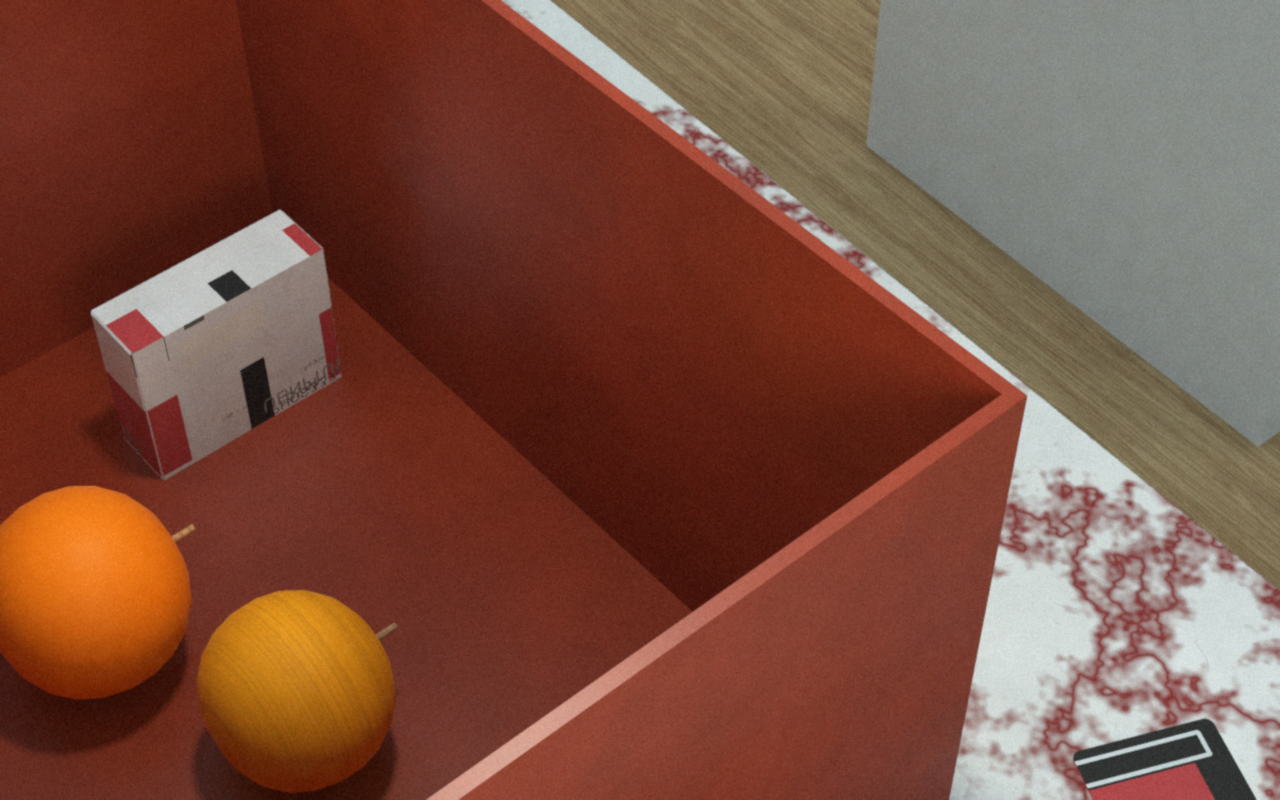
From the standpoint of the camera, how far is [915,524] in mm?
574

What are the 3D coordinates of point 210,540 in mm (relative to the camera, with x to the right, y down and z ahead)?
(-163, 53, 819)

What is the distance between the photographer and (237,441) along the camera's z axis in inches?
33.58

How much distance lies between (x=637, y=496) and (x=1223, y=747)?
0.738 feet

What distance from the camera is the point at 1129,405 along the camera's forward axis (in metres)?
2.13

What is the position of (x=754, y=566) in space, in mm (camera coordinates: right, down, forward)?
(39, 57, 739)

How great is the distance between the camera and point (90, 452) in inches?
33.44

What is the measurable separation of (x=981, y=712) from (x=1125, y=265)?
4.670ft

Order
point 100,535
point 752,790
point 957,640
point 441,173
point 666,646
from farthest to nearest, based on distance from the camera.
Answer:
1. point 441,173
2. point 100,535
3. point 957,640
4. point 752,790
5. point 666,646

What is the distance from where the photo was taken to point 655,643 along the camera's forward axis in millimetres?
521

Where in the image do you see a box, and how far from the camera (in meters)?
(219, 343), 0.815 meters

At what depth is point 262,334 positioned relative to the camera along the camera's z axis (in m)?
0.83

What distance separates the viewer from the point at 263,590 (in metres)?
0.80

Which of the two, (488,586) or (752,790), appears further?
(488,586)

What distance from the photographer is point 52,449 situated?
850mm

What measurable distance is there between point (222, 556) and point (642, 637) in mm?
163

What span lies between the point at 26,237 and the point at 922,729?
40.6 cm
